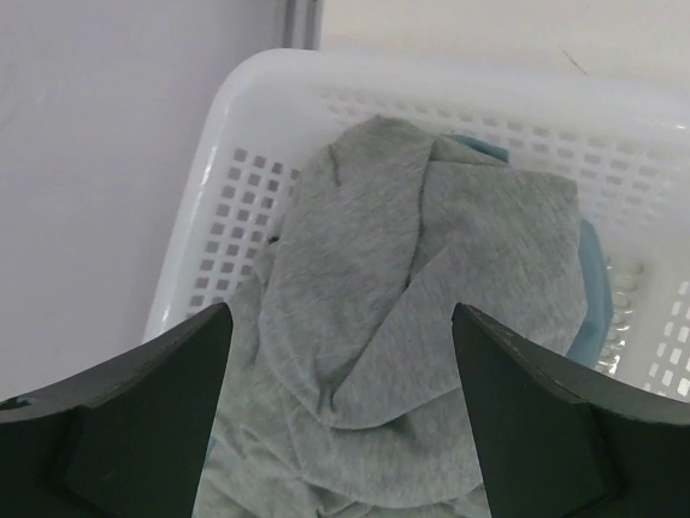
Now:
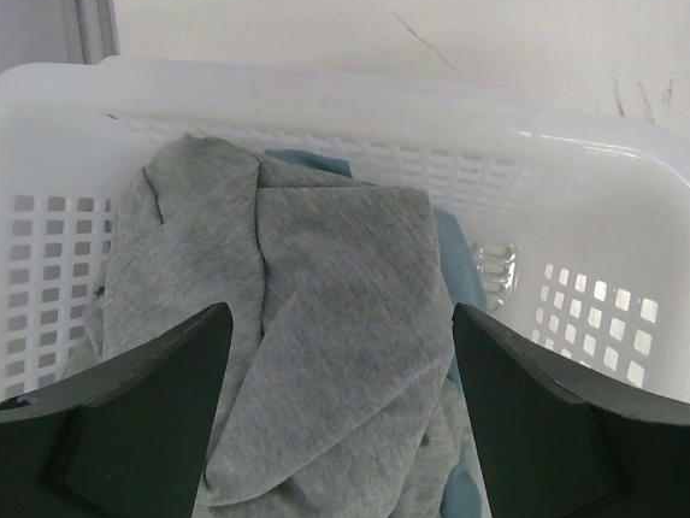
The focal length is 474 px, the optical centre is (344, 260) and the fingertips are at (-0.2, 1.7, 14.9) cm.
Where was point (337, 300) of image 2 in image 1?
[482, 257]
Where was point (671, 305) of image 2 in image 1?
out of view
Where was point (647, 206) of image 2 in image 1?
out of view
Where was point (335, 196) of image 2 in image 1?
[494, 174]
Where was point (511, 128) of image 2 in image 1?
[668, 120]
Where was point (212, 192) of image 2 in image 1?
[390, 160]
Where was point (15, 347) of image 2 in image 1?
[206, 265]
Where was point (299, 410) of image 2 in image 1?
[429, 351]
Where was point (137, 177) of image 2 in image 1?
[323, 151]
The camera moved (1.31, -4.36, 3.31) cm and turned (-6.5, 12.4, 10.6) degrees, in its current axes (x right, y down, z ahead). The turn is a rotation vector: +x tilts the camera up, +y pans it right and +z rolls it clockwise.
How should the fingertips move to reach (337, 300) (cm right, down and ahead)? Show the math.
Match in image 1: (482, 257)
Lens distortion: small
Without the rotation = (482, 257) rotated by (6.5, -12.4, -10.6) degrees = (369, 189)
Shift in y = 189 - 300 = -111 px
Pixels from centre = 189 - 260 = -71 px
Depth = (focal length · move down - pixels from centre · move ahead) / shift = (474 · (-4.36) - (-71) · 3.31) / (-111) = (-2066.64 - (-235.01)) / (-111) = -1831.63 / (-111) = 16.5 cm
Right of the camera = (x - centre x) · depth / focal length = (337 - 344) · 16.5 / 474 = -0.2 cm
Down from the camera = (y - centre y) · depth / focal length = (300 - 260) · 16.5 / 474 = 1.4 cm
Offset = (right, down, depth) - fingertips = (-0.2, 1.4, 16.5) - (-0.2, 1.7, 14.9) = (0.0, -0.3, 1.6) cm
Between the fingers? maybe
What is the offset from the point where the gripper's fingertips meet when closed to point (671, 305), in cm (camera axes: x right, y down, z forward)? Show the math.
Match in image 1: out of view, so can't triangulate
Depth by eye ≈ 13.4 cm
Right of the camera ≈ 9.4 cm
Down from the camera ≈ 1.3 cm
Offset = (right, down, depth) - fingertips = (9.4, 1.3, 13.4) - (-0.2, 1.7, 14.9) = (9.6, -0.4, -1.5) cm
Between the fingers? no
